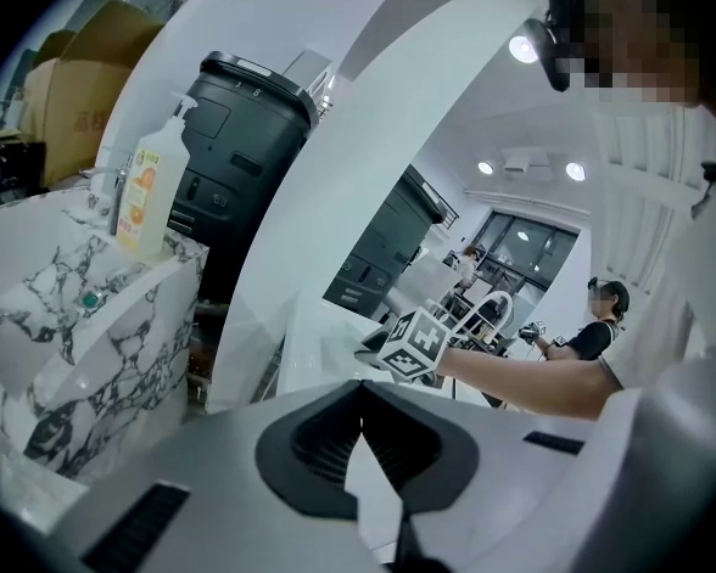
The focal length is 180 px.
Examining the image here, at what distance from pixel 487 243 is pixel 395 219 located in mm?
6878

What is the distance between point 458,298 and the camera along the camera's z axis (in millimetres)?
2779

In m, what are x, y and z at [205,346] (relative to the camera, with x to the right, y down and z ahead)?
(-0.644, 0.248, 0.620)

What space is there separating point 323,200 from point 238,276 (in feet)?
1.914

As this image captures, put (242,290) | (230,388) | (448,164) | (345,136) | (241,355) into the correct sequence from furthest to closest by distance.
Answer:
(448,164)
(230,388)
(241,355)
(242,290)
(345,136)

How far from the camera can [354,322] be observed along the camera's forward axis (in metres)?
0.491

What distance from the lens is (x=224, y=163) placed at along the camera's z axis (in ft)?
1.625

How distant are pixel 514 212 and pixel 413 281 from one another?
6295mm

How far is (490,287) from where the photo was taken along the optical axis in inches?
94.61

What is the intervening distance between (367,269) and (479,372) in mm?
664

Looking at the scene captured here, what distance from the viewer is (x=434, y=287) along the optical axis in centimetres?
148.9

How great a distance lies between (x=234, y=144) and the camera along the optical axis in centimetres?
47.5

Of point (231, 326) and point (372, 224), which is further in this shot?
point (372, 224)

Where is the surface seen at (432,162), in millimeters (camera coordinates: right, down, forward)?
(2461, -4109, 5202)

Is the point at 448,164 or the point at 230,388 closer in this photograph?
the point at 230,388

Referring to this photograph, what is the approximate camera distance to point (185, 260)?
10.54 inches

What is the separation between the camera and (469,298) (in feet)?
8.512
